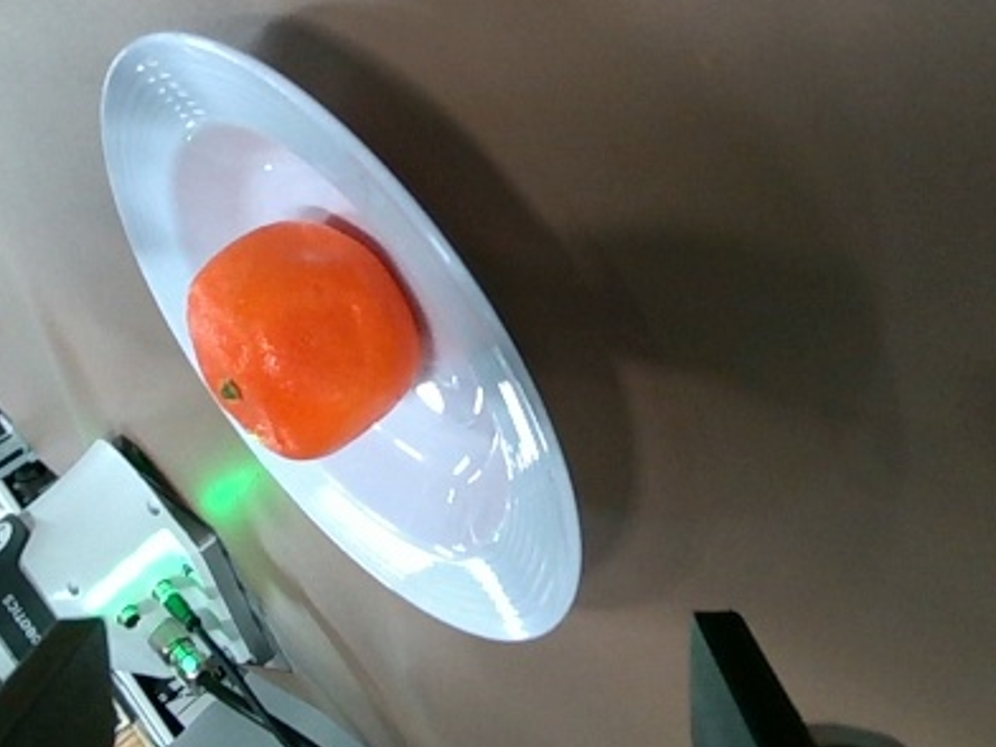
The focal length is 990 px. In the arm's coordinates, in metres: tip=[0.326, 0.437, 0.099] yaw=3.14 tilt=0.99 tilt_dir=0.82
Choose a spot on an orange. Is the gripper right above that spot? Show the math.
Orange: pixel (306, 341)
Where the gripper would land: (744, 318)
Error right in the image ≈ -0.102 m
Error up in the image ≈ -0.049 m
Image right, in the arm's axes = (cos(yaw), sin(yaw)) = (cos(3.14), sin(3.14)) = (-1.000, 0.002)
Image up, in the arm's axes = (-sin(yaw), cos(yaw)) = (-0.002, -1.000)
Move = error right × image right + error up × image up = -0.102 × (-1.000, 0.002) + (-0.049) × (-0.002, -1.000) = (0.102, 0.049) m
Goal = tip + move = (0.326, 0.437) + (0.102, 0.049) = (0.428, 0.486) m
Distance to move = √(0.102² + 0.049²) = 0.113 m
Lined up (within 0.02 m)? 0.113 ≥ 0.02, so no
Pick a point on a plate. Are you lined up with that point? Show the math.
Plate: pixel (448, 496)
Where the gripper would land: (744, 318)
Error right in the image ≈ -0.073 m
Error up in the image ≈ -0.123 m
Image right, in the arm's axes = (cos(yaw), sin(yaw)) = (cos(3.14), sin(3.14)) = (-1.000, 0.002)
Image up, in the arm's axes = (-sin(yaw), cos(yaw)) = (-0.002, -1.000)
Move = error right × image right + error up × image up = -0.073 × (-1.000, 0.002) + (-0.123) × (-0.002, -1.000) = (0.073, 0.123) m
Goal = tip + move = (0.326, 0.437) + (0.073, 0.123) = (0.399, 0.560) m
Distance to move = √(0.073² + 0.123²) = 0.143 m
Lined up (within 0.02 m)? 0.143 ≥ 0.02, so no
